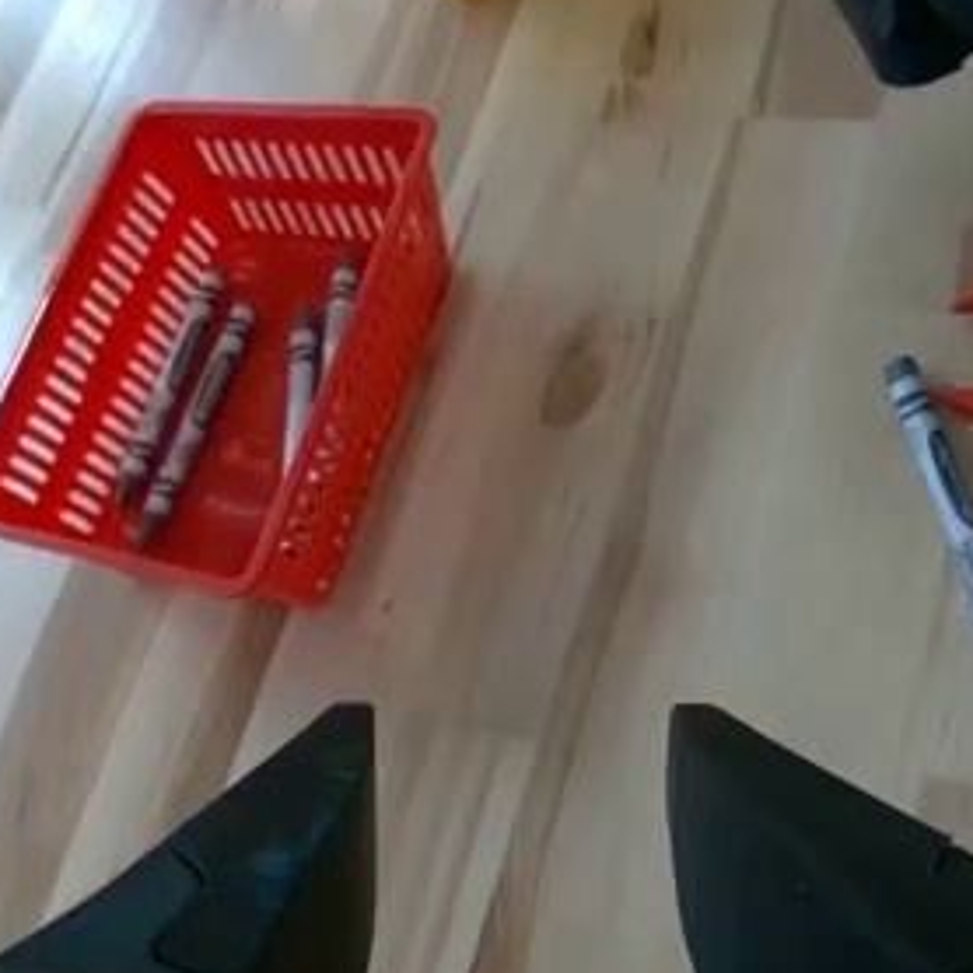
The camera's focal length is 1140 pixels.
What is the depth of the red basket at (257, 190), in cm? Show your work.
Physical span ≈ 11.7 cm
Edges: (59, 266), (401, 401)
Span in pixels = √((401 − 59)² + (401 − 266)²) = 368 px
Distance = focal length × physical span ÷ span in pixels = 1140 × 11.7 ÷ 368 = 36.2 cm
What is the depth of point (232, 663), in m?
0.35
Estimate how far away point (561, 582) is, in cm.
32.0
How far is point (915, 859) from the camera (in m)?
0.07
